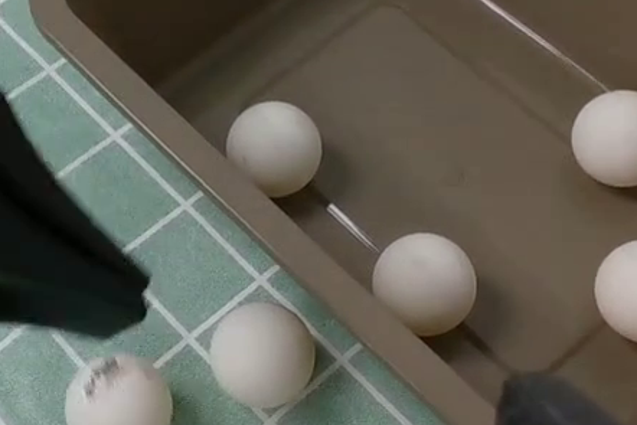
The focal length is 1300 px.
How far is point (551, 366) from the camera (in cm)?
51.2
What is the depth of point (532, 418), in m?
0.10
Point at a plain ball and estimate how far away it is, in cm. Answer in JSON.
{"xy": [623, 139], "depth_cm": 53.3}
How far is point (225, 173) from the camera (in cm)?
46.0
